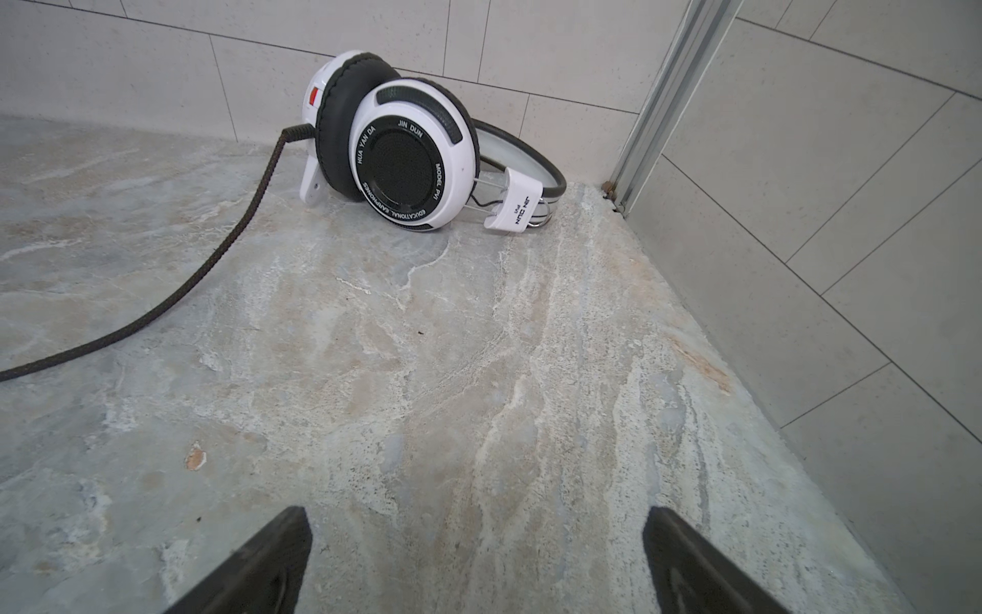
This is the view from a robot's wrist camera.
The along-axis distance from the fingertips to the white-and-black headphones seen at [409, 160] works out to 208mm.
With respect to the fingers, the white-and-black headphones seen at [409, 160] is located on the left.
